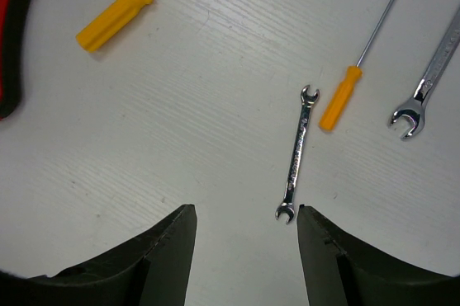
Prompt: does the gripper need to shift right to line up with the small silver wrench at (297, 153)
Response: Yes.

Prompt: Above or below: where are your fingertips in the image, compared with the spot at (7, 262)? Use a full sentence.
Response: In the image, the fingertips are above the spot at (7, 262).

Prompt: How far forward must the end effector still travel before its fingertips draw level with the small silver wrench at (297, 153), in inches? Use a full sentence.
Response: The small silver wrench at (297, 153) lies ahead of the gripper tips, along the gripper axis, by 3.6 inches.

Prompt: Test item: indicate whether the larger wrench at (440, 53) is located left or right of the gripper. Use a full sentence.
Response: To center on the larger wrench at (440, 53), the arm must translate right.

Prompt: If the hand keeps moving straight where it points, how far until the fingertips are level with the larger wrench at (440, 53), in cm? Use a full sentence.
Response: Looking down the gripper's axis, the fingertips are behind the larger wrench at (440, 53) by 13.4 centimetres.

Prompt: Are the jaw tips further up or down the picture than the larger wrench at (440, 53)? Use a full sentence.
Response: In the picture, the jaw tips appear further down.

